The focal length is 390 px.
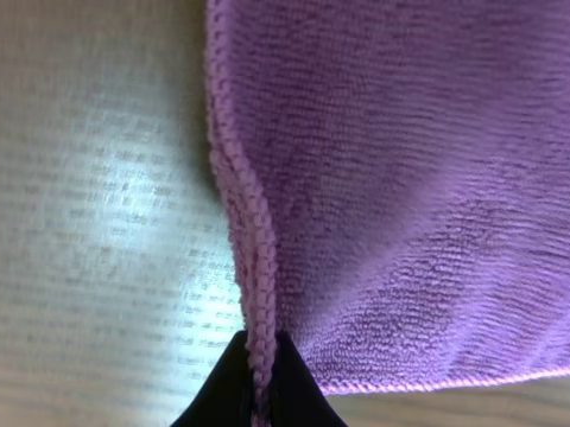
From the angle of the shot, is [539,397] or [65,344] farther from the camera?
[539,397]

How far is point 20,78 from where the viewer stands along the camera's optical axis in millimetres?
85

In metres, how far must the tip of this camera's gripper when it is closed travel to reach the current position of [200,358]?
0.039

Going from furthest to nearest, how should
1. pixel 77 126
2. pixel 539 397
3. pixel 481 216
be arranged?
pixel 539 397, pixel 481 216, pixel 77 126

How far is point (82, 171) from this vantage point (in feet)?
0.312

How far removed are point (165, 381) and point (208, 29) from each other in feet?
0.362

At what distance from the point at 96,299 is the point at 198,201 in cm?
4.6

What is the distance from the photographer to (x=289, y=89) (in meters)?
0.097

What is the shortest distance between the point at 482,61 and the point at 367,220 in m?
0.050

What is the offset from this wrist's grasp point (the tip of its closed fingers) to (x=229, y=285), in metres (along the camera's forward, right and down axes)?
(0.018, -0.009, -0.013)

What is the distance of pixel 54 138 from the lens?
91 mm

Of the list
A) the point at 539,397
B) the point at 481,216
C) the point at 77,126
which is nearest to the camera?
the point at 77,126

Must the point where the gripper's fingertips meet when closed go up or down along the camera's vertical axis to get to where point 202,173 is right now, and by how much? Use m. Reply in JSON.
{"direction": "up", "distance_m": 0.044}

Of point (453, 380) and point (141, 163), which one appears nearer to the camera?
point (141, 163)

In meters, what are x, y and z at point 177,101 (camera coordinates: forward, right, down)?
(0.090, -0.026, -0.027)

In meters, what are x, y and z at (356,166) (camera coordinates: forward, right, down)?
(0.104, 0.019, -0.012)

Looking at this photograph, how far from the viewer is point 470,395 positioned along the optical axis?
0.464 feet

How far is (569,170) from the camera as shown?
0.371ft

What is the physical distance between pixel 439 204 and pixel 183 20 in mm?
81

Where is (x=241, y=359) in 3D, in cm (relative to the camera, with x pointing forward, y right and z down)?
(7.5, -0.9, 2.9)

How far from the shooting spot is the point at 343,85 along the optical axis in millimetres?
98

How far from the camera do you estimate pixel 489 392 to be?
0.141m

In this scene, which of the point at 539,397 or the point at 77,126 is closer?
the point at 77,126

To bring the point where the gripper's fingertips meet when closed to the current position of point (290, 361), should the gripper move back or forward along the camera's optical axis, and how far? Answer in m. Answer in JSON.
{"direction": "back", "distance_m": 0.020}

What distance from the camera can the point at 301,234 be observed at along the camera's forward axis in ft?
0.339
